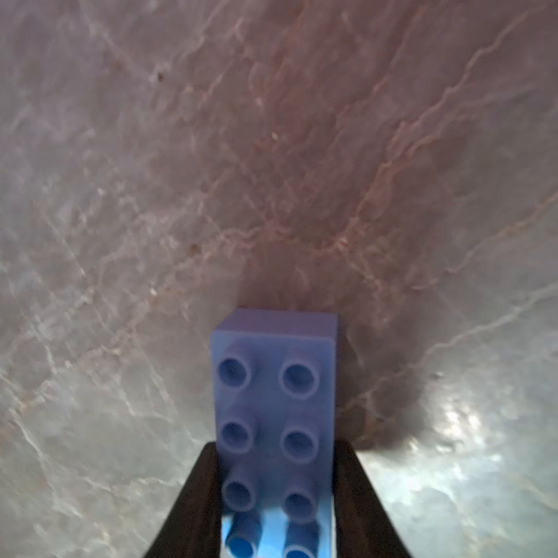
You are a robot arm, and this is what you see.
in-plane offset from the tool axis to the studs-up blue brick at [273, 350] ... left: 0 centimeters, then up: 4 centimeters
